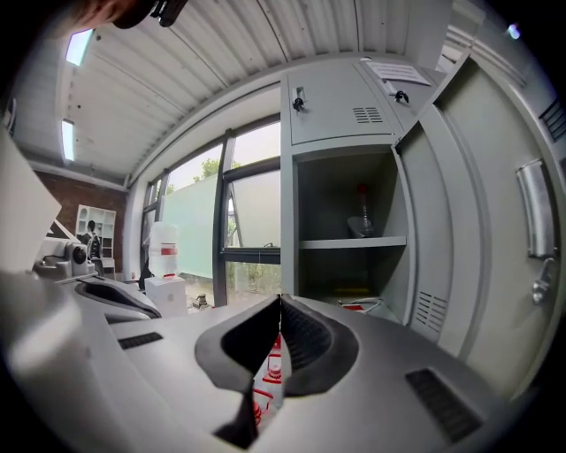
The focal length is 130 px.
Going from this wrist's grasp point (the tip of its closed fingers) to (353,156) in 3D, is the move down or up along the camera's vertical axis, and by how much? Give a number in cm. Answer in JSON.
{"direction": "up", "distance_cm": 24.3}

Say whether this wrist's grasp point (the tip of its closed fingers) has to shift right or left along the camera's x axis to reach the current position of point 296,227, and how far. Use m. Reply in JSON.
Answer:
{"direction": "right", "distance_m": 0.037}

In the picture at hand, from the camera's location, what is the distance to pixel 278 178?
120.3cm

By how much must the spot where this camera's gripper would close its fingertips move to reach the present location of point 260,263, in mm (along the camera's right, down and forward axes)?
(-180, 238, 967)

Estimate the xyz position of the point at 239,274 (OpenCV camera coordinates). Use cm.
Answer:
(-44.2, 47.2, 127.2)

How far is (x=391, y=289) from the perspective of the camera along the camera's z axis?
31.0cm

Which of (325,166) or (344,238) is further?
(344,238)

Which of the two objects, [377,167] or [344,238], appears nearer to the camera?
[377,167]

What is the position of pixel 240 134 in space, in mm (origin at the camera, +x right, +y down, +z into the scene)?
(-525, -1176, 1426)

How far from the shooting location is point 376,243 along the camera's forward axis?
0.27m

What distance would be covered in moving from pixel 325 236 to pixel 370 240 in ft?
1.04

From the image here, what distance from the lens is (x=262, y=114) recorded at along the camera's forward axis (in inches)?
49.98

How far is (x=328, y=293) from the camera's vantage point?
1.612 feet

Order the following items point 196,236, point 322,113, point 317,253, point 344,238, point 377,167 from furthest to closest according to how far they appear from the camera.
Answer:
1. point 196,236
2. point 317,253
3. point 344,238
4. point 377,167
5. point 322,113

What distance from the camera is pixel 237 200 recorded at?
134.4 cm

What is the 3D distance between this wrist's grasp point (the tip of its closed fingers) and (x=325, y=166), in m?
0.36

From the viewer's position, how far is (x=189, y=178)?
1.68 metres

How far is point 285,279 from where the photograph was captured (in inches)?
10.84

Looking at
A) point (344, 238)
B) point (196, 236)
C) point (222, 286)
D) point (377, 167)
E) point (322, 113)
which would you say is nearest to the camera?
point (322, 113)

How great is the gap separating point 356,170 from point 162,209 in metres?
2.86

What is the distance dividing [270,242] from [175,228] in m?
0.85

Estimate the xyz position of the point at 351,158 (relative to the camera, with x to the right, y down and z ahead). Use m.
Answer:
(0.185, -0.187, 0.314)

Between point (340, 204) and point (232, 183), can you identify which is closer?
point (340, 204)

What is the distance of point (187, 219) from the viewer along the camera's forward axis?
1.58 metres

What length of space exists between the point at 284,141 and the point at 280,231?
9.41 inches

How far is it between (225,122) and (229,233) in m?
1.37

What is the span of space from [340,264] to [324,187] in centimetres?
36.6
